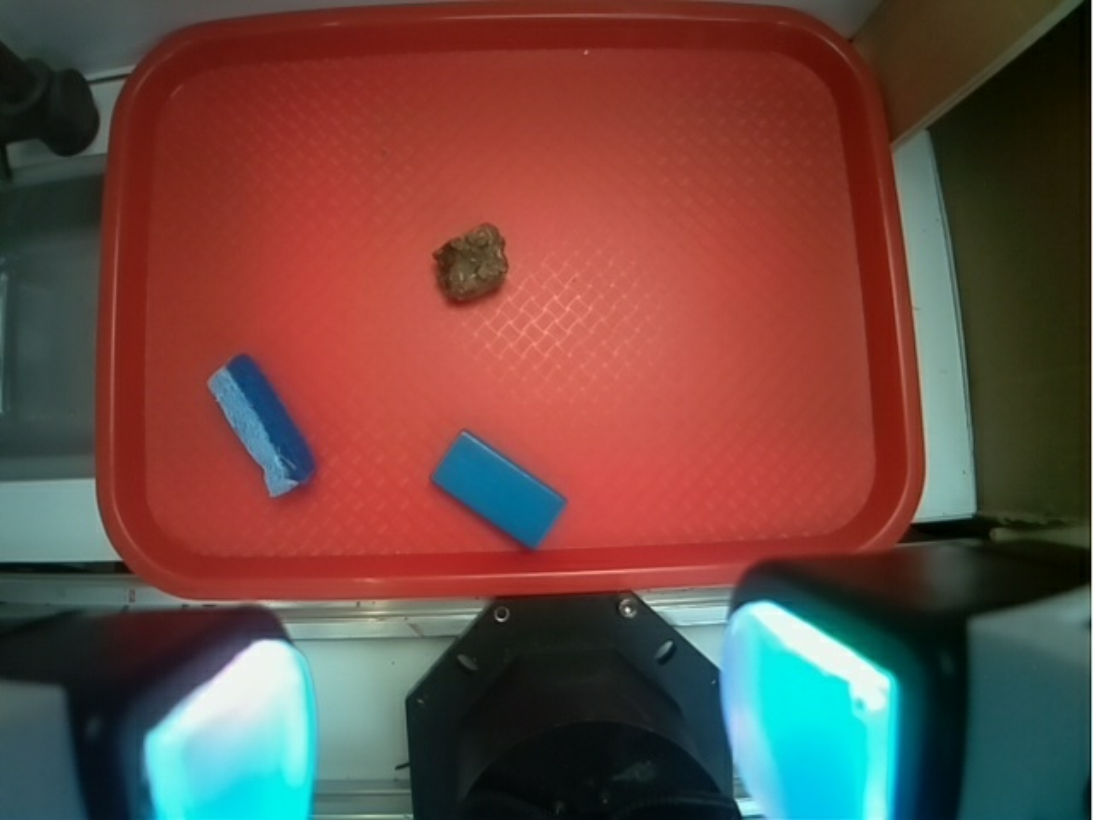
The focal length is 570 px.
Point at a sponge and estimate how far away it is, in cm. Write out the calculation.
Pixel: (262, 424)
Edge pixels: (227, 364), (299, 486)
Size in pixels = √((299 − 227)² + (486 − 364)²) = 142 px
Real size ≈ 6.3 cm
Distance from the camera = focal length × real size / size in pixels = 570 × 6.3 / 142 = 25.3 cm
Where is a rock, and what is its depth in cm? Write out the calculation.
Pixel: (472, 262)
Edge pixels: (438, 282), (504, 250)
Size in pixels = √((504 − 438)² + (282 − 250)²) = 73 px
Real size ≈ 3.5 cm
Distance from the camera = focal length × real size / size in pixels = 570 × 3.5 / 73 = 27.3 cm
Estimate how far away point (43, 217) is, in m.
0.27
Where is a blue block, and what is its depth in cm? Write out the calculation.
Pixel: (497, 491)
Edge pixels: (446, 455), (552, 527)
Size in pixels = √((552 − 446)² + (527 − 455)²) = 128 px
Real size ≈ 5.8 cm
Distance from the camera = focal length × real size / size in pixels = 570 × 5.8 / 128 = 25.8 cm
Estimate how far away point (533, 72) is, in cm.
27.7
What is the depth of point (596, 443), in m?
0.27
